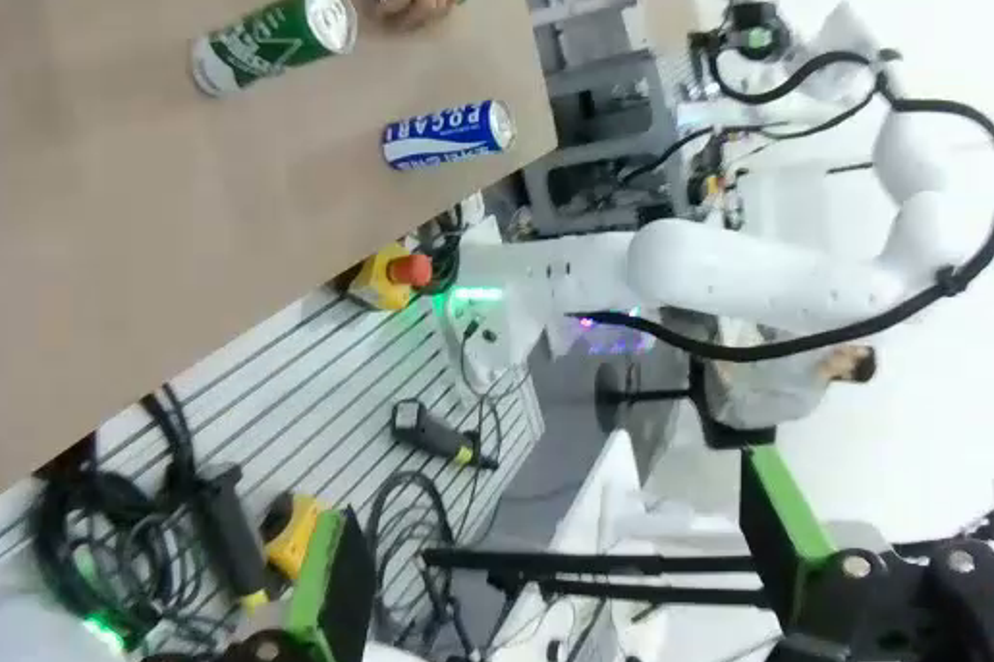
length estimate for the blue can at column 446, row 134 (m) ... 0.14
